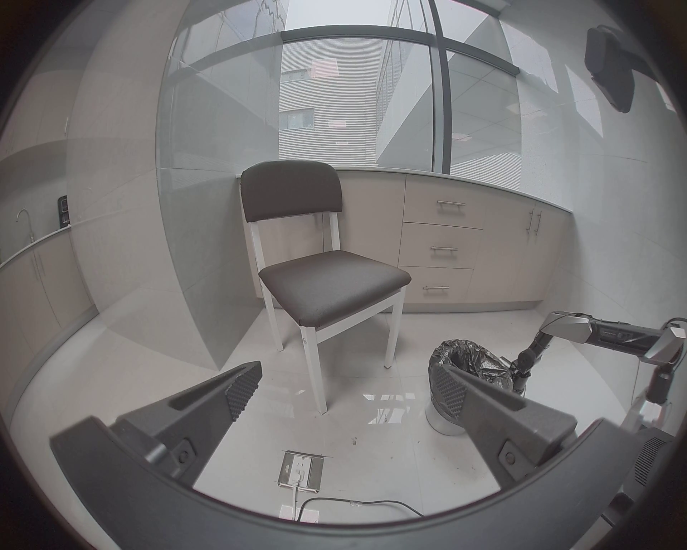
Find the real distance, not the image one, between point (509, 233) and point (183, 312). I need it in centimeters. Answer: Best guess: 155.3cm.
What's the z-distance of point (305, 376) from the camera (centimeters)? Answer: That's 69.5cm.
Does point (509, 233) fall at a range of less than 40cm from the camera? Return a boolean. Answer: false
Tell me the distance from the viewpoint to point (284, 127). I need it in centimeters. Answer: Around 116.0cm.
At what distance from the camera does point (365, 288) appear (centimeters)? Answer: 45.2cm from the camera.
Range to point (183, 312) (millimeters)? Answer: I'd say 523mm.
